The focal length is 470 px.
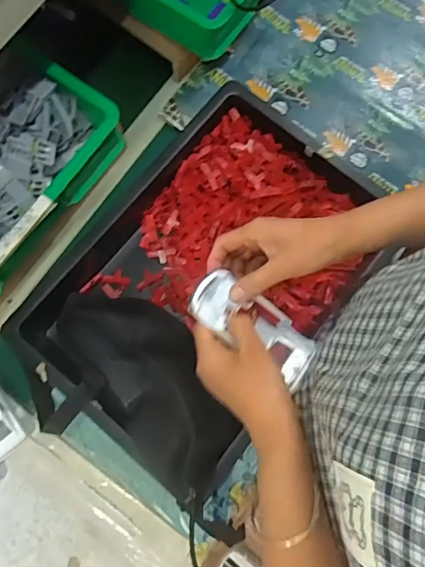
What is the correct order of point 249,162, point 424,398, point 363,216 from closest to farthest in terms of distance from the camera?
point 424,398, point 363,216, point 249,162

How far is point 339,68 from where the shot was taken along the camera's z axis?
0.751 meters

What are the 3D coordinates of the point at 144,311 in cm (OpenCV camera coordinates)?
(-8.4, 3.2, 58.3)

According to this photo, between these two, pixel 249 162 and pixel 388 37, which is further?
pixel 388 37

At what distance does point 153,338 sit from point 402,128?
1.650ft

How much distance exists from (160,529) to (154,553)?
30 mm

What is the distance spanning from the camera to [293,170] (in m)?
0.652

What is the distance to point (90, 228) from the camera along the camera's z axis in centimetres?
68.0

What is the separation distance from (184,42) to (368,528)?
0.632 m

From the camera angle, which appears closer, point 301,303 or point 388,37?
point 301,303

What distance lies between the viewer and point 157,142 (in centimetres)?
71.1

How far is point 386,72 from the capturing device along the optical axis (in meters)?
0.751

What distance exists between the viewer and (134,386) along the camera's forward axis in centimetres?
56.2

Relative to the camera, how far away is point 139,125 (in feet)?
2.372

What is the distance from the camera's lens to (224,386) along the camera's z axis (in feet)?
1.383

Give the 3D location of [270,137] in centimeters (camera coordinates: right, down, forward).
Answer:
(8.2, -20.9, 66.2)

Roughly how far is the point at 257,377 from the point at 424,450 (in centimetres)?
22.1

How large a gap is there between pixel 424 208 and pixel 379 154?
33.4 cm

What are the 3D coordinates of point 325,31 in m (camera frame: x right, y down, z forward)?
(0.186, -0.414, 0.755)

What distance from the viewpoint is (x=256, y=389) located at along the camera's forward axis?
16.30 inches

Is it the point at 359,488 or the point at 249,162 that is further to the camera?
the point at 249,162

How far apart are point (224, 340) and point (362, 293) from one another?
129 millimetres

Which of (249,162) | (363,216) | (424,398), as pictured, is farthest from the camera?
(249,162)
